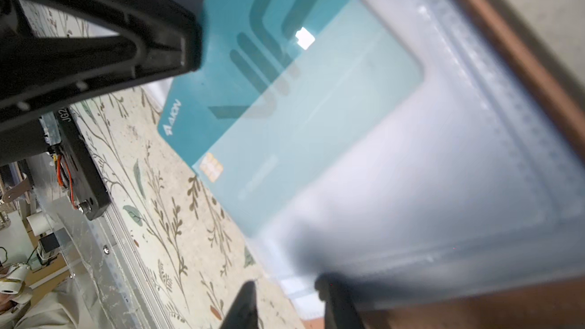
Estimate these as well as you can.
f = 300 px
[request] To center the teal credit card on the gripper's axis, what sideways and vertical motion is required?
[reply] 0.1 cm right and 6.7 cm up
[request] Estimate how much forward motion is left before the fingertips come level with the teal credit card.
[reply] approximately 0.7 cm
